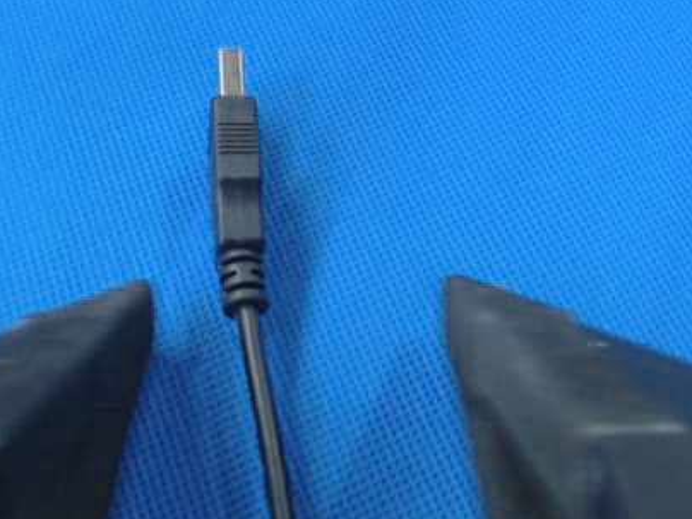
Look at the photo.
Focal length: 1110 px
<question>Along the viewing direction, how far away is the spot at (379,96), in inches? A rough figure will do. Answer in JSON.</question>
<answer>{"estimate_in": 8}</answer>
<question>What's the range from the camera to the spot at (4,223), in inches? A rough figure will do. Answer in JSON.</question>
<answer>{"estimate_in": 7}</answer>
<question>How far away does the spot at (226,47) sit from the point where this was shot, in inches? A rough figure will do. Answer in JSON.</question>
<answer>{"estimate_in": 8}</answer>
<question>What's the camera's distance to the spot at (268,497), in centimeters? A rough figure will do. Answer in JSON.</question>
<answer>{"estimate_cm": 15}</answer>
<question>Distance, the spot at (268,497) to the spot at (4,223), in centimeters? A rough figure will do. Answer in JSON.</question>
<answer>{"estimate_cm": 7}</answer>
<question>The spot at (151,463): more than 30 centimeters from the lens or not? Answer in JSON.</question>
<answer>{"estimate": false}</answer>
